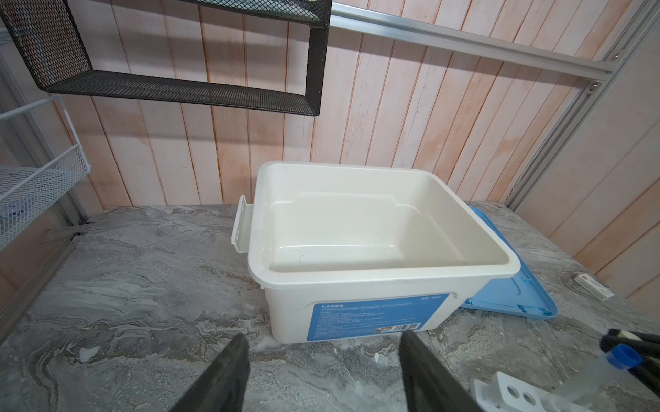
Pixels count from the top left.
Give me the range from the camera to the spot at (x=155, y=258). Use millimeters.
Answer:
419 mm.
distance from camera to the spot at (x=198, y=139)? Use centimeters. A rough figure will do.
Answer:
47 cm.
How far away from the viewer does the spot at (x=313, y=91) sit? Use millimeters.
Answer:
357 mm.
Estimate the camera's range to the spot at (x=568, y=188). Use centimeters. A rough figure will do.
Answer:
66 cm.
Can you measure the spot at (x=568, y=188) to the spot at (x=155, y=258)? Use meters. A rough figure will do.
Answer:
1.04 m.
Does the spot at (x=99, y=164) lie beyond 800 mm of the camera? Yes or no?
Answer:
No.
